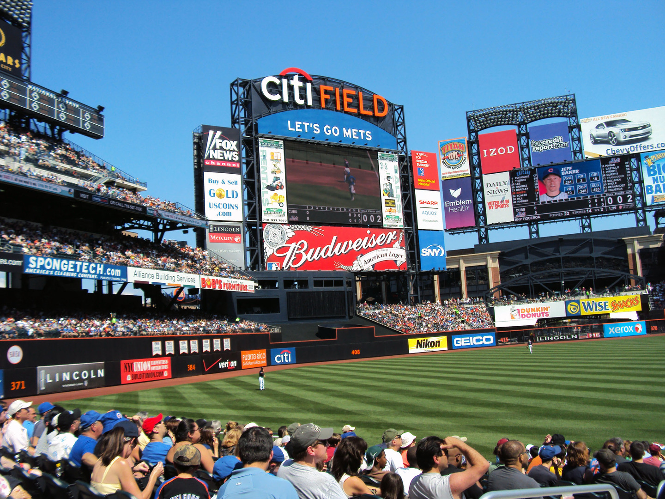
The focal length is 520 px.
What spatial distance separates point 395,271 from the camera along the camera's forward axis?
49438mm

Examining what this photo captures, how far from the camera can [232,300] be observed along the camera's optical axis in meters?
41.0

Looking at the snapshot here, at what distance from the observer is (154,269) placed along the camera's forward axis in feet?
107

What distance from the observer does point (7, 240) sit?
25.8m

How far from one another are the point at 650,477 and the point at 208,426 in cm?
549

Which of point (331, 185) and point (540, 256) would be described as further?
point (540, 256)

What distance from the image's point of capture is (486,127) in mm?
60469

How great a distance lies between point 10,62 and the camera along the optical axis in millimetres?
34438

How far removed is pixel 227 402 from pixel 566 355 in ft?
64.2

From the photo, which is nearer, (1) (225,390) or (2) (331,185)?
(1) (225,390)

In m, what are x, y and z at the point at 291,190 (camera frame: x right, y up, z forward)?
(-3.54, 5.08, 44.81)

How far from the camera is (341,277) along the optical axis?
1796 inches

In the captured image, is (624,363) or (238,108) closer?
(624,363)

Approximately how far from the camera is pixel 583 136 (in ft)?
189

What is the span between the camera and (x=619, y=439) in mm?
7148

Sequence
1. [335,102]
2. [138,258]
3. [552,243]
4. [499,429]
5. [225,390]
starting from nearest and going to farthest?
[499,429] < [225,390] < [138,258] < [335,102] < [552,243]

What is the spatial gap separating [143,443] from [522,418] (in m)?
9.21

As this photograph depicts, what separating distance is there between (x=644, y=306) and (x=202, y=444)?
53440 mm

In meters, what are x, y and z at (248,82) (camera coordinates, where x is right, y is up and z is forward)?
(-7.25, 14.40, 45.00)

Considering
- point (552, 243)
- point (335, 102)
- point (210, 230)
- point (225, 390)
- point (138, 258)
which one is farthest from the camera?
point (552, 243)

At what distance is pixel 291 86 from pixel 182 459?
149ft

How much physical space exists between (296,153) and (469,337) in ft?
71.6

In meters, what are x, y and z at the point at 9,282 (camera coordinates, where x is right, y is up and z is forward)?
(-19.23, -1.97, 31.19)
